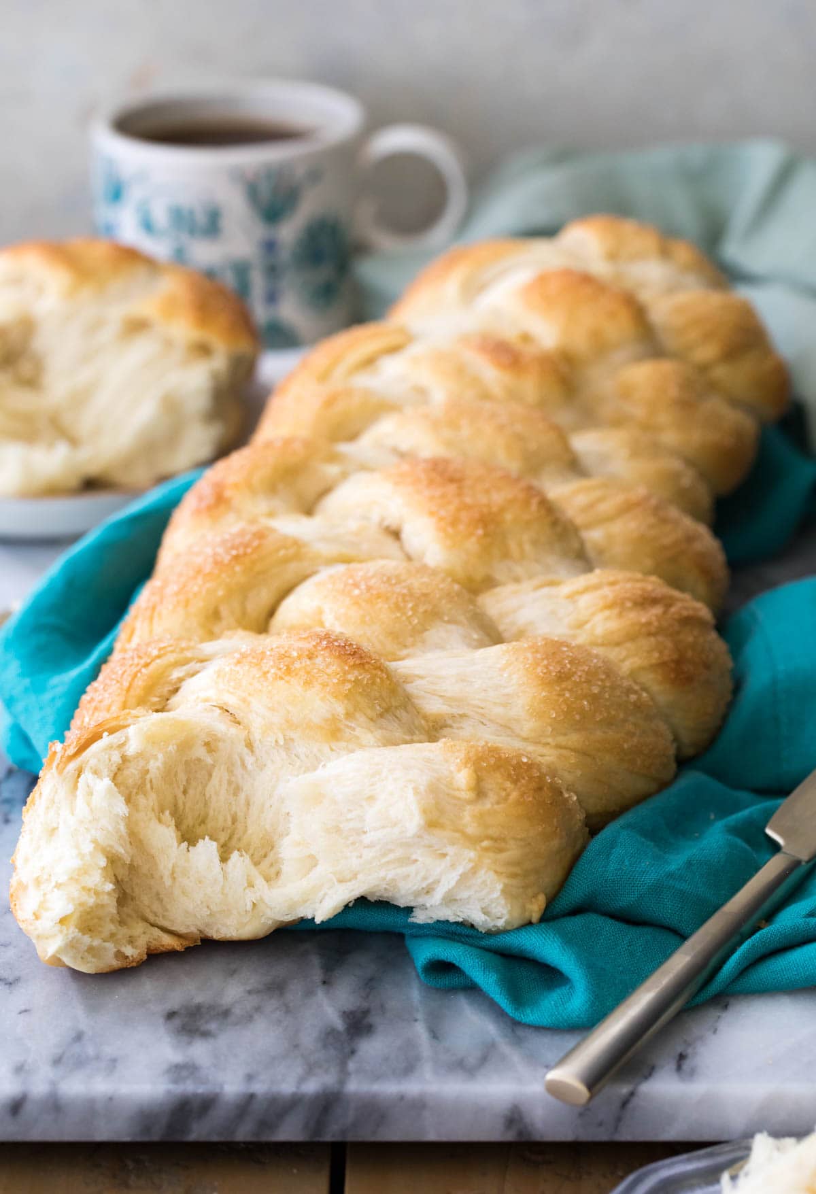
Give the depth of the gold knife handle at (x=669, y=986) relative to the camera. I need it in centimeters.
43.0
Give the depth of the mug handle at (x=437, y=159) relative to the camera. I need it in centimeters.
75.0
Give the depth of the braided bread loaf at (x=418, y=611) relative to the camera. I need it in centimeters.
47.3
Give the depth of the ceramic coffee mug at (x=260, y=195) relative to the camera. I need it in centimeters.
69.0
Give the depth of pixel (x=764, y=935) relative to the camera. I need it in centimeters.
44.5
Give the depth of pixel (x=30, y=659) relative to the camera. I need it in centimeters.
51.5
